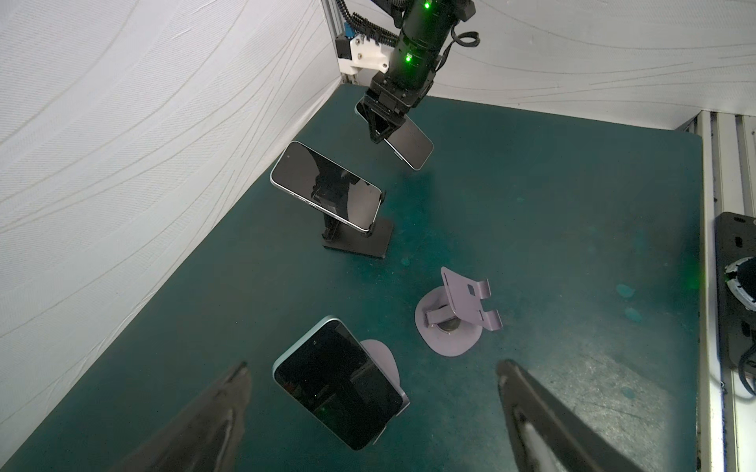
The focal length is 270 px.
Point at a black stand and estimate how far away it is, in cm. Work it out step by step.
Position in the image: (342, 238)
Endpoints: (325, 227), (389, 240)
Apparent size = √((389 - 325)² + (240 - 227)²) = 65 px
Actual size ≈ 10.8 cm
Depth = focal length × actual size / apparent size = 270 × 10.8 / 65 = 44.9 cm
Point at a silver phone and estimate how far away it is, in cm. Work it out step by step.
Position in the image: (305, 174)
Endpoints: (279, 159), (377, 213)
Apparent size = √((377 - 279)² + (213 - 159)²) = 112 px
Actual size ≈ 14.7 cm
Depth = focal length × actual size / apparent size = 270 × 14.7 / 112 = 35.4 cm
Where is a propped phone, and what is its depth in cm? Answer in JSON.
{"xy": [327, 371], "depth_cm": 24.2}
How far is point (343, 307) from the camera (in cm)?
39.6
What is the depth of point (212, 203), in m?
0.53
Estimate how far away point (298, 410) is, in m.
0.34
